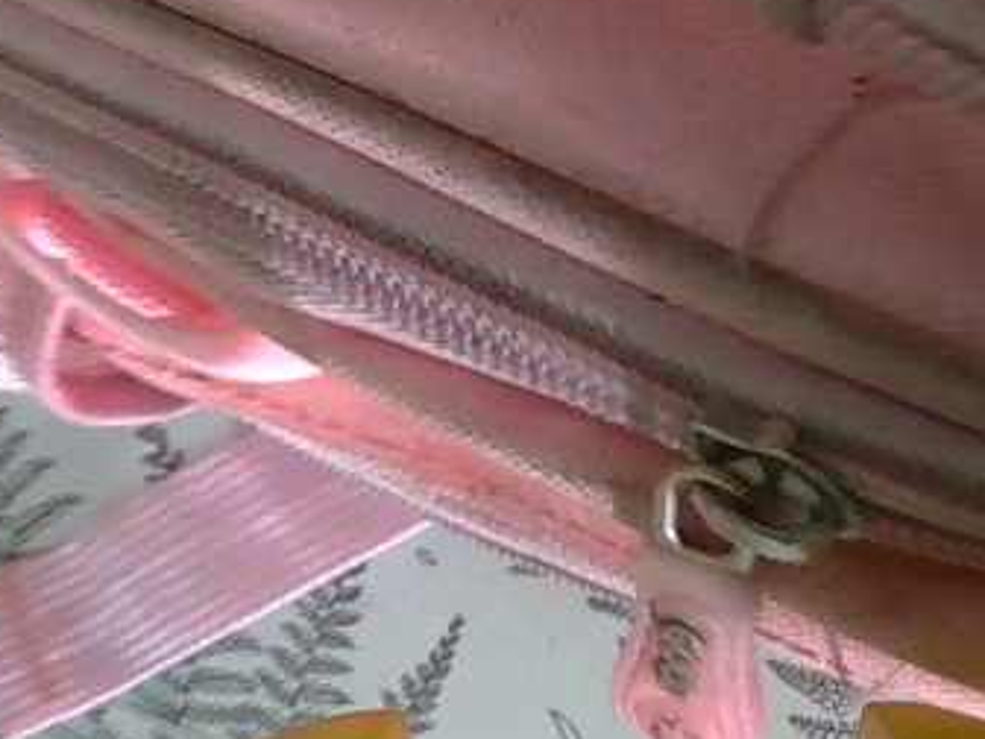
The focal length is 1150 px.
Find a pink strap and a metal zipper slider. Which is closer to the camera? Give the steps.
Pink strap: at (256, 523), depth ≈ 17.5 cm
Metal zipper slider: at (746, 505), depth ≈ 8.0 cm
Comparison: 8.0 < 17.5
Answer: metal zipper slider
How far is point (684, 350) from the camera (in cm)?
8.1
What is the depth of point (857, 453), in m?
0.078
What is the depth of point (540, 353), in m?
0.086
